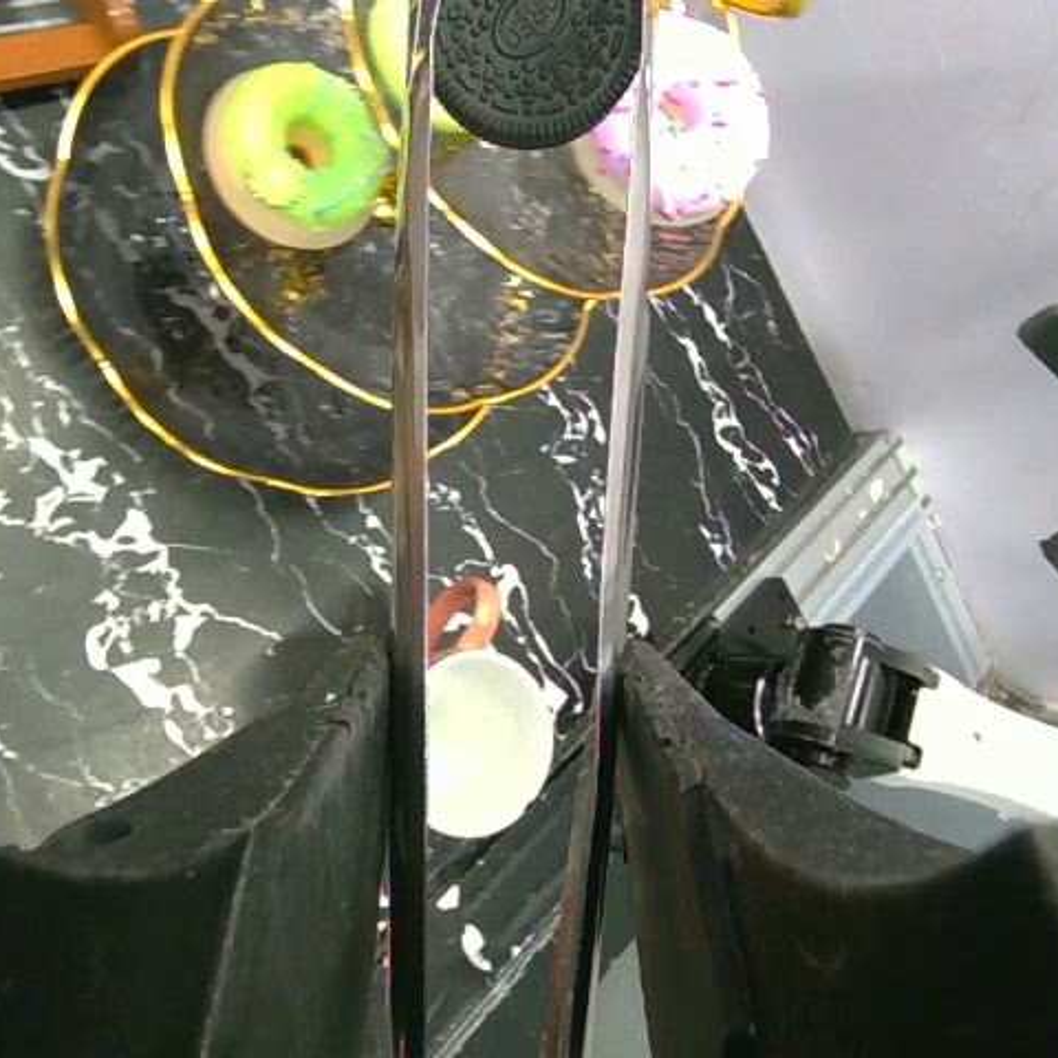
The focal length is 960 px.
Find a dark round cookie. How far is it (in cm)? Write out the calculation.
Position in the image: (532, 56)
Edge pixels: (435, 74), (633, 74)
Span in the image = 633 - 435 = 198 px
Actual span ≈ 2.6 cm
Distance from the camera = focal length × actual span / span in the image = 960 × 2.6 / 198 = 12.6 cm
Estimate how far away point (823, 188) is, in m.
0.668
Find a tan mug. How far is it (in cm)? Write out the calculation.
Position in the image: (486, 710)
Edge pixels: (488, 580), (492, 833)
Span in the image = √((492 - 488)² + (833 - 580)²) = 253 px
Actual span ≈ 11.6 cm
Distance from the camera = focal length × actual span / span in the image = 960 × 11.6 / 253 = 44.0 cm
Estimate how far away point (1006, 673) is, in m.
0.844
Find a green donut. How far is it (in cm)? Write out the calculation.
Position in the image: (292, 109)
Edge pixels: (265, 67), (343, 223)
Span in the image = √((343 - 265)² + (223 - 67)²) = 174 px
Actual span ≈ 6.0 cm
Distance from the camera = focal length × actual span / span in the image = 960 × 6.0 / 174 = 33.1 cm
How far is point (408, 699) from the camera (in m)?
0.133
